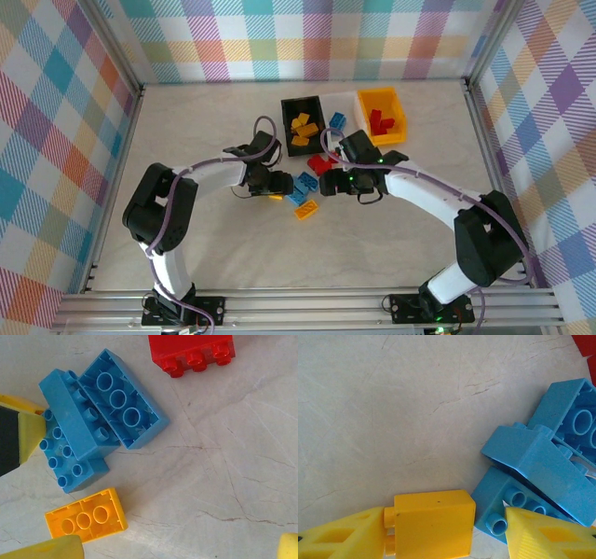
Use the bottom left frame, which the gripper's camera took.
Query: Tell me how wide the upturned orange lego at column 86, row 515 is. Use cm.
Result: approx. 3.1 cm
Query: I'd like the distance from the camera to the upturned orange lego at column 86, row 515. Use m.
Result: approx. 0.180 m
